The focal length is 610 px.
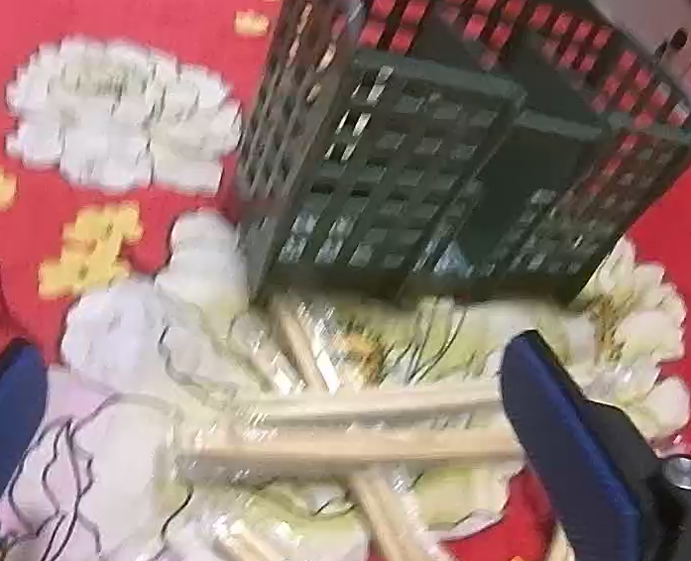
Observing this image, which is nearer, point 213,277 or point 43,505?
point 43,505

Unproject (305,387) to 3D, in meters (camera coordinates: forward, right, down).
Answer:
(0.211, -0.013, 0.037)

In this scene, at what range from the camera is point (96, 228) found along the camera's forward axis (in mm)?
217

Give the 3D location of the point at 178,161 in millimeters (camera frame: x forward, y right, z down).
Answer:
(254, -72, -51)

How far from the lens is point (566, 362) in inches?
10.48

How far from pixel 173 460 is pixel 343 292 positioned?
0.10 metres

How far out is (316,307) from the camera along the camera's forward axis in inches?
8.96

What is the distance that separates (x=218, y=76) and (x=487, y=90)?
0.17 metres

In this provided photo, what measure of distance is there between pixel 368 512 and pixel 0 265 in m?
0.15

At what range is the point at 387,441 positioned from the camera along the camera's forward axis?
0.20 m

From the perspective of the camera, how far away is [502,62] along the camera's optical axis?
0.839 ft

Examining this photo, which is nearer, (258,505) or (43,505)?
(43,505)

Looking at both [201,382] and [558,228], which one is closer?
[201,382]

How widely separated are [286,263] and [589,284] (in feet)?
0.58

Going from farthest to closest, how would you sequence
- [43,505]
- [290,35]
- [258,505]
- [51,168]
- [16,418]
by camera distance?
[51,168]
[290,35]
[258,505]
[43,505]
[16,418]

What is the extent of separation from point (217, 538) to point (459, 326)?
128 mm

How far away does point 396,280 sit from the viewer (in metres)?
0.25

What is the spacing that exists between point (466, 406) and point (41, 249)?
0.548 feet

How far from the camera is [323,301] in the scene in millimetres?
232

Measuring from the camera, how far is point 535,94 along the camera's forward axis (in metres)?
0.24

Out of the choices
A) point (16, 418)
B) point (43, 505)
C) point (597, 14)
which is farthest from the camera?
point (597, 14)

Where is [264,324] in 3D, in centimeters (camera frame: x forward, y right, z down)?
(22.2, -2.9, 1.6)

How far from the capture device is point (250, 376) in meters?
0.21
